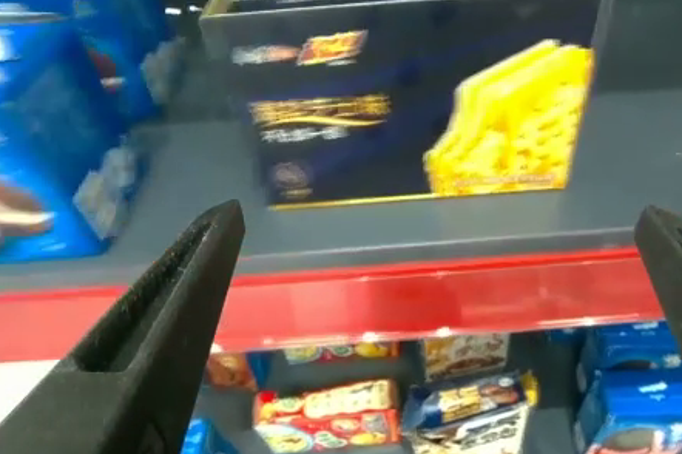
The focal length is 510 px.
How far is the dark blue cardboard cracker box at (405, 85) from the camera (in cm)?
22.9
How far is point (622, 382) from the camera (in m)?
0.494
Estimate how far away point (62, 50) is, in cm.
23.6
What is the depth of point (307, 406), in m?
0.544
